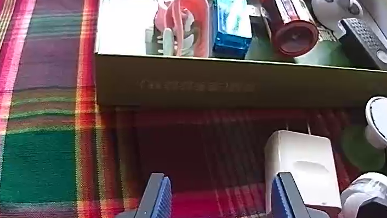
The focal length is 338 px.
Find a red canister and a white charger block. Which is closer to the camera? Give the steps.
Red canister: pixel (287, 16), depth ≈ 20.4 cm
White charger block: pixel (302, 165), depth ≈ 14.9 cm
Depths: 14.9 < 20.4
Closer to the camera: white charger block
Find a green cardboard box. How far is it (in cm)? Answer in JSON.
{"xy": [263, 88], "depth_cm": 17.5}
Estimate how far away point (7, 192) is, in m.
0.125
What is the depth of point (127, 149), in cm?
15.5
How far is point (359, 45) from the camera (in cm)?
22.2
